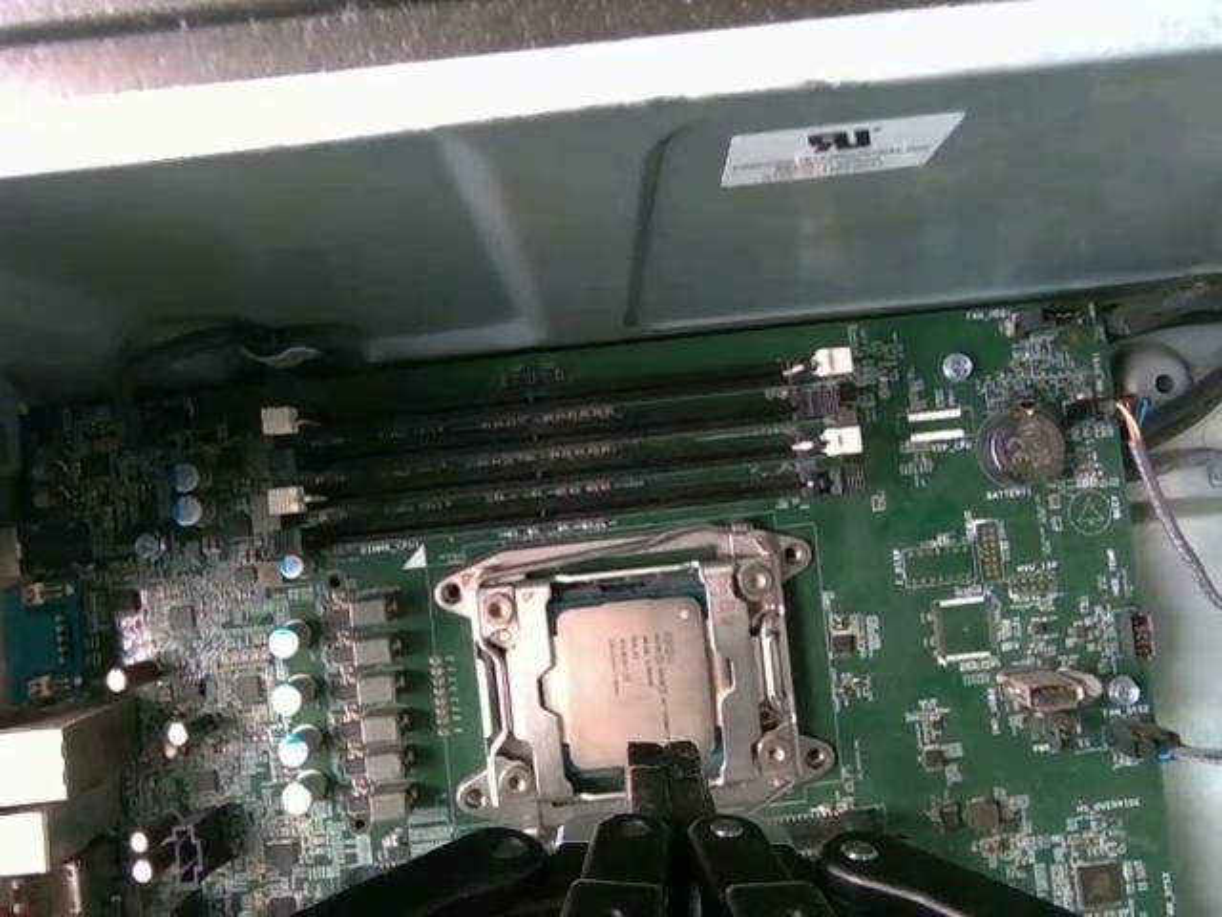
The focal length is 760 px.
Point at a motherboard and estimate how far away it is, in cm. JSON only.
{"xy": [388, 606], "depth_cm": 20.2}
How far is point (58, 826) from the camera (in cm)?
18.1
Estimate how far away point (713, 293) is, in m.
0.176
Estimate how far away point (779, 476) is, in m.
0.205
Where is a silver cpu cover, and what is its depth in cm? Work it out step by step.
Position in the image: (608, 650)
Opposite edges: (483, 694), (788, 659)
Apparent size = √((788 − 483)² + (694 − 659)²) = 307 px
Actual size ≈ 8.2 cm
Distance from the camera = focal length × actual size / apparent size = 760 × 8.2 / 307 = 20.3 cm
